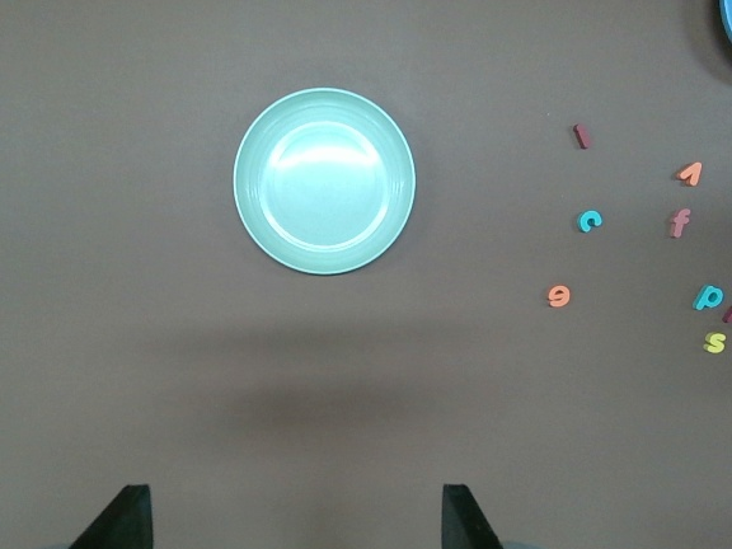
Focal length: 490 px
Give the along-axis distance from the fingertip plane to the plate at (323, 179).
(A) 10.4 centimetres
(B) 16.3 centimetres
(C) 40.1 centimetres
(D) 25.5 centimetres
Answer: (C) 40.1 centimetres
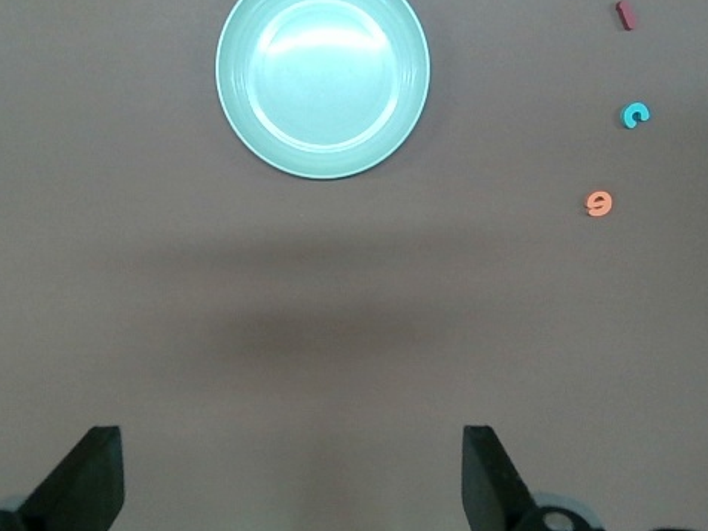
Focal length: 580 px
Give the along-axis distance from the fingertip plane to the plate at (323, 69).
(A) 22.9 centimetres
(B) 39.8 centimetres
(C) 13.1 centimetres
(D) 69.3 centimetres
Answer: (B) 39.8 centimetres
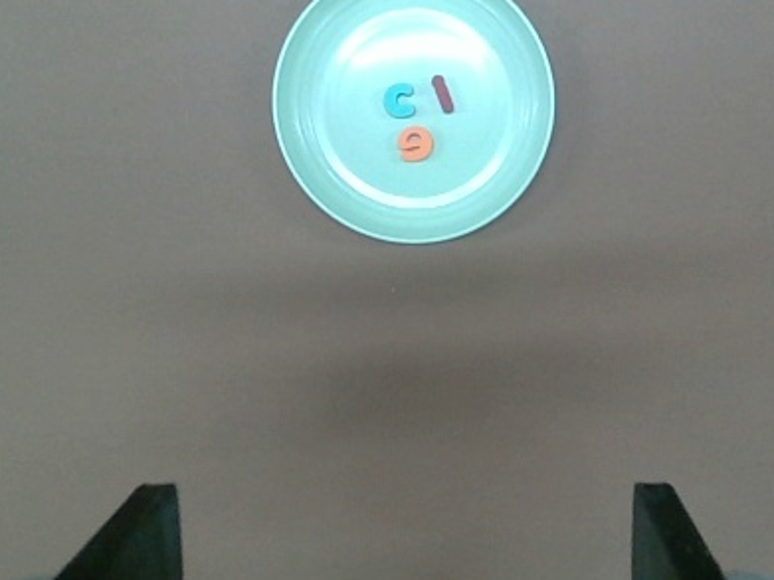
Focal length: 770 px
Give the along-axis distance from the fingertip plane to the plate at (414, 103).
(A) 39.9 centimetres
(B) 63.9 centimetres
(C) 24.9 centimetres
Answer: (A) 39.9 centimetres
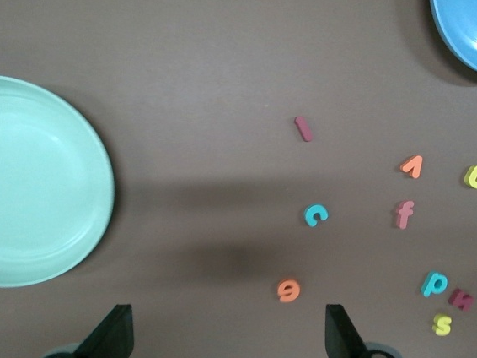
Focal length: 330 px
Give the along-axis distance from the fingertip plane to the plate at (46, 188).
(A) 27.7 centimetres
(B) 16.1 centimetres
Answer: (B) 16.1 centimetres
